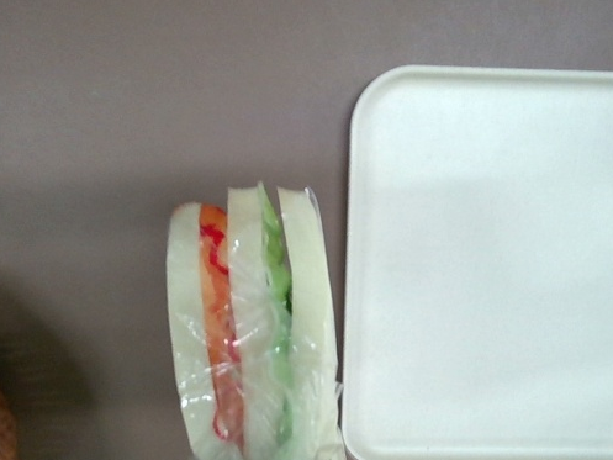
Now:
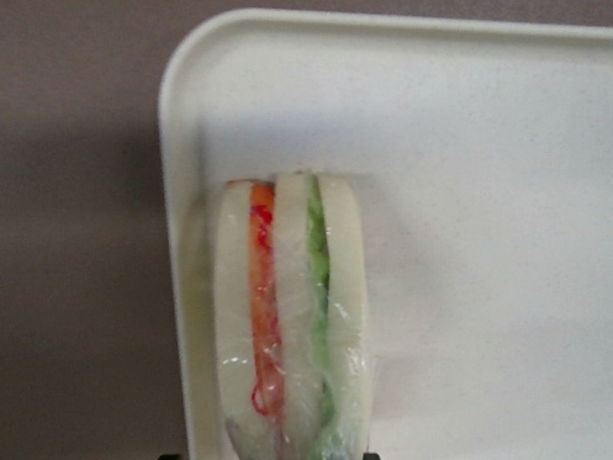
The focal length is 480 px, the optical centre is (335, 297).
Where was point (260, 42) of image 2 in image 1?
[410, 84]
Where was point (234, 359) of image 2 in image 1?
moved
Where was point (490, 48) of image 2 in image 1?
[550, 85]
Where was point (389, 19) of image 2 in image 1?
[489, 68]
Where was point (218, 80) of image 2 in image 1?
[382, 107]
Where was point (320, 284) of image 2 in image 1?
moved
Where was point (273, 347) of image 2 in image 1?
moved
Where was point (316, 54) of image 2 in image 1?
[443, 90]
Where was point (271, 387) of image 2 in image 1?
moved
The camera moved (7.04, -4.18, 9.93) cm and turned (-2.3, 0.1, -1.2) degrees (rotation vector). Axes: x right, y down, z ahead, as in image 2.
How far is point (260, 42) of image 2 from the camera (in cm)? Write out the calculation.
In image 1: (410, 84)
Lens distortion: small
With the camera's turn undone = (410, 84) rotated by (2.3, -0.1, 1.2) degrees = (415, 62)
Parallax in x = 415 - 260 = 155 px
Pixels from centre = 415 - 335 = 80 px
Depth = (focal length × move right - pixels from centre × move ahead) / parallax = (480 × 7.04 - 80 × 9.93) / 155 = (3379.2 - 794.4) / 155 = 2584.8 / 155 = 16.7 cm
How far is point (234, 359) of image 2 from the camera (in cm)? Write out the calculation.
In image 1: it moved, so can't triangulate
Depth by eye ≈ 14.1 cm
